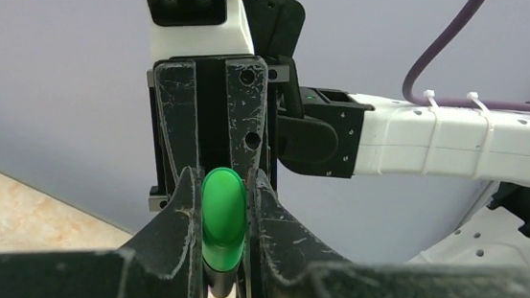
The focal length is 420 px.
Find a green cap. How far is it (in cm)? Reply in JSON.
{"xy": [222, 186], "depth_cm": 13.0}
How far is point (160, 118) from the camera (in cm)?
22.5
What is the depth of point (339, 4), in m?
0.61
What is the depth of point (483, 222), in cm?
39.6
